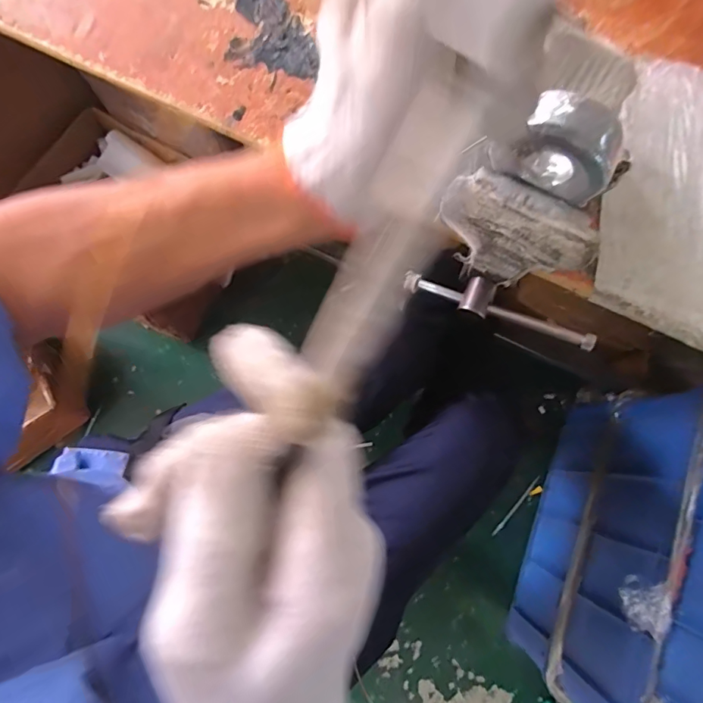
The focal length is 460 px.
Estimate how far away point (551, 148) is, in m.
0.268
